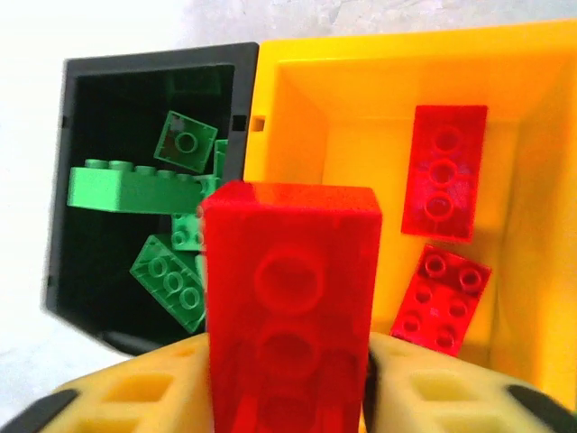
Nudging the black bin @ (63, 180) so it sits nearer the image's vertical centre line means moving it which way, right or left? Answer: right
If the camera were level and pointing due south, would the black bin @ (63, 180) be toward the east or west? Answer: east
